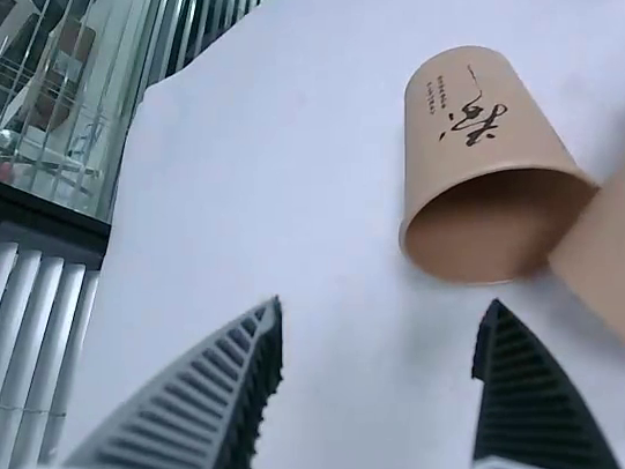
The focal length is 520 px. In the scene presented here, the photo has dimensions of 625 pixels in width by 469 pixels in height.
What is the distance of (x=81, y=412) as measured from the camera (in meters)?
0.523

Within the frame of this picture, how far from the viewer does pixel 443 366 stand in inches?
9.66

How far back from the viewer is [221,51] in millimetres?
545

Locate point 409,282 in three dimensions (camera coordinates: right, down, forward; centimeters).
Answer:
(5.1, 2.5, 27.6)

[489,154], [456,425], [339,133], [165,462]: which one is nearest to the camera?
[165,462]

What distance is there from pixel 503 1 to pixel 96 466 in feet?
1.002

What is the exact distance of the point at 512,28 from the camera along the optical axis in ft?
0.930

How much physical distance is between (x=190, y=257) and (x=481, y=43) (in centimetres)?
28.9

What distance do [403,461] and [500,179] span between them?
13.9cm

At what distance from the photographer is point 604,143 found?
0.227 metres

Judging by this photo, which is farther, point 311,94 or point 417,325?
point 311,94

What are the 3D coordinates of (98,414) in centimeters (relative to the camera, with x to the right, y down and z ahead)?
(-20.1, 16.9, 49.4)

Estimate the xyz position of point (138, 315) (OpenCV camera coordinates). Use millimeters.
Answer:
(-165, 77, 496)

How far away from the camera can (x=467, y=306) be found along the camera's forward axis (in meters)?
0.245

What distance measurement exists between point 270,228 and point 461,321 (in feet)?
0.582

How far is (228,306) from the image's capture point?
38.9 cm

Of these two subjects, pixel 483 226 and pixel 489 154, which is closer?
pixel 489 154

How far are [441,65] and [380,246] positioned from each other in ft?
0.355

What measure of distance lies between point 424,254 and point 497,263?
0.034 m

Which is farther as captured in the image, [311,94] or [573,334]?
[311,94]

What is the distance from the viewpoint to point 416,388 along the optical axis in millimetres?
253

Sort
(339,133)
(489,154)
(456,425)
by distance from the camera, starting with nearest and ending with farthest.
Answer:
(489,154) → (456,425) → (339,133)

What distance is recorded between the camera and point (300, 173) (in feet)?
1.241
